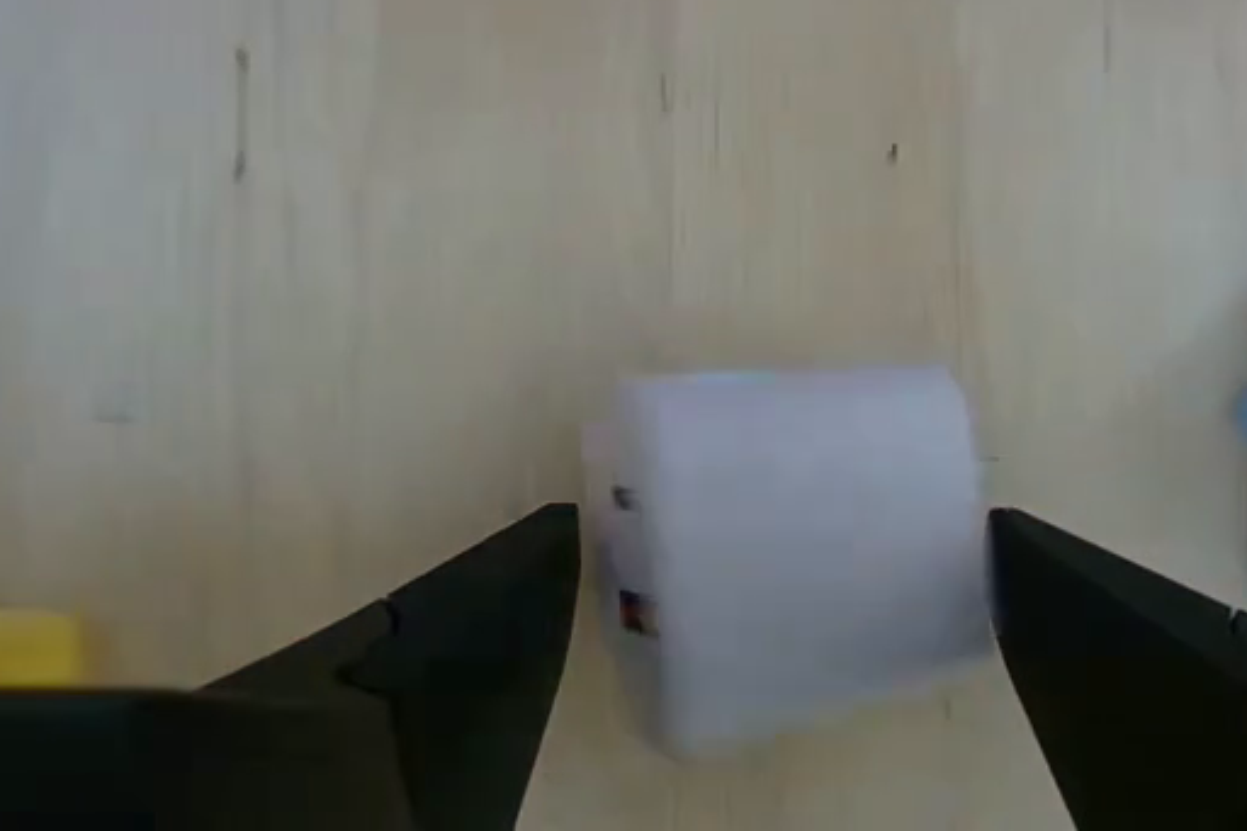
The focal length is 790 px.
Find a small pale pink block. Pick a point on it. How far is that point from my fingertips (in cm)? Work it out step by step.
Where the fingertips would meet: pixel (778, 539), depth ≈ 11.0 cm
Small pale pink block: pixel (791, 547), depth ≈ 9.5 cm
Forward = object depth − fingertip depth = 9.5 − 11.0 = -1.5 cm
Right of the fingertips ≈ 0.0 cm
Down from the fingertips ≈ -0.1 cm
Total distance = √(forward² + right² + down²) = √((-1.5)² + 0.0² + (-0.1)²) = 1.5 cm
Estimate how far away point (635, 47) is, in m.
0.128
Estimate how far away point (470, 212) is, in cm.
12.3
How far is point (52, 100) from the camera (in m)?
0.119
